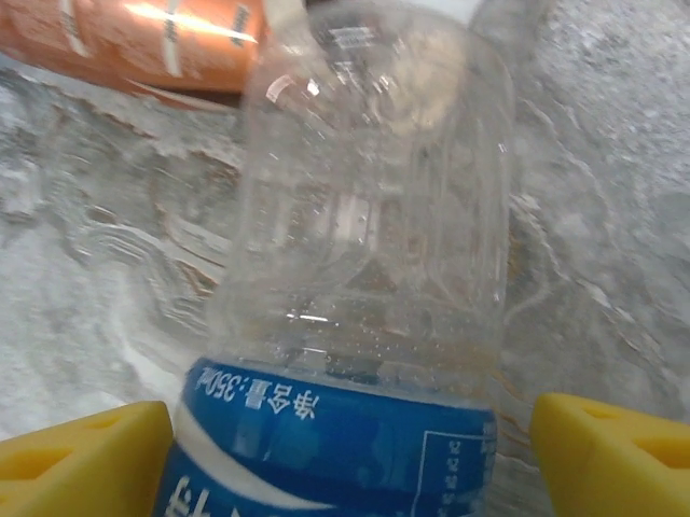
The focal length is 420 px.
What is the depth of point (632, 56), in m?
0.138
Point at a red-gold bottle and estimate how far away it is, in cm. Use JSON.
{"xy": [183, 53], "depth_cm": 11.9}
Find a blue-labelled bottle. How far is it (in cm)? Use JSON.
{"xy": [339, 401], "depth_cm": 6.4}
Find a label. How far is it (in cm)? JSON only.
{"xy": [270, 446], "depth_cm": 6.2}
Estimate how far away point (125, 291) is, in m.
0.144
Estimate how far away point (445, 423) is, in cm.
6.6
